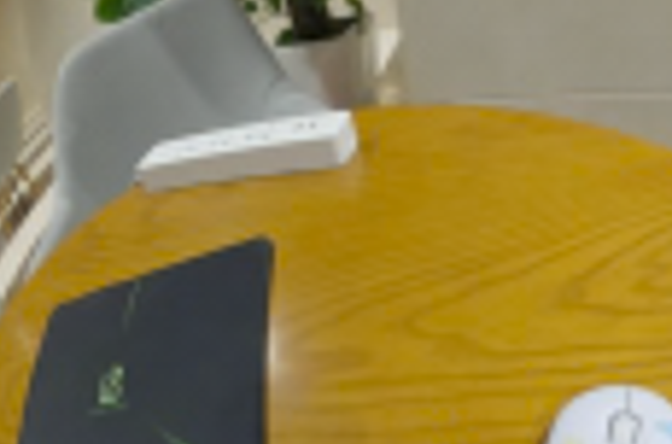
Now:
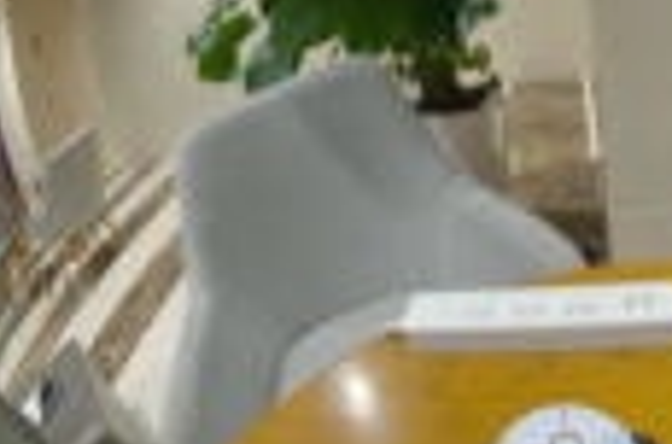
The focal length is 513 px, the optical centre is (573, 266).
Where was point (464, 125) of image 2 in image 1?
[329, 54]
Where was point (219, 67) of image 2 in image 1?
[113, 8]
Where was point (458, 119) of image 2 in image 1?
[323, 48]
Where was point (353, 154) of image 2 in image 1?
[195, 68]
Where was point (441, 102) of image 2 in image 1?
[310, 32]
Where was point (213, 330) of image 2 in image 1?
[66, 231]
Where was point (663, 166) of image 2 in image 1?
[461, 59]
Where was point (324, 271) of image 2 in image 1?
hidden
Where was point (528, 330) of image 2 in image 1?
[218, 158]
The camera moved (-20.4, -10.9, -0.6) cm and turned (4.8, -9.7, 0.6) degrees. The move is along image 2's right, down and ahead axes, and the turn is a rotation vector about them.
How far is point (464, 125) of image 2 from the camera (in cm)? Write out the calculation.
In image 1: (329, 54)
Lens distortion: too large to triangulate
Estimated depth ≈ 165.4 cm
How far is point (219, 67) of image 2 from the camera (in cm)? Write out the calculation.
In image 1: (113, 8)
Lens distortion: too large to triangulate
Estimated depth ≈ 117.2 cm
